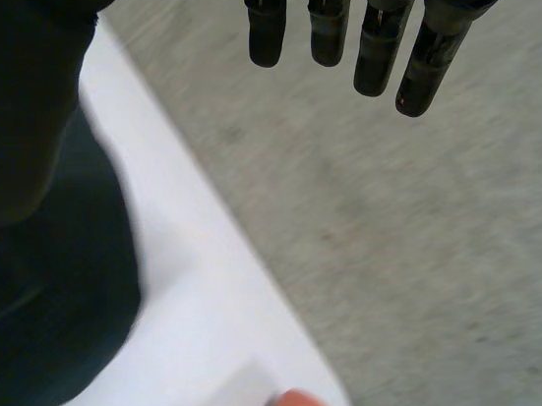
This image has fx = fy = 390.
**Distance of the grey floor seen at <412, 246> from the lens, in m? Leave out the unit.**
0.543

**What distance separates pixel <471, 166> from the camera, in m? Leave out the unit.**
0.513

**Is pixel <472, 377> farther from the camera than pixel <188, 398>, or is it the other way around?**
pixel <472, 377>

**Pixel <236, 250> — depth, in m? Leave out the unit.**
0.532

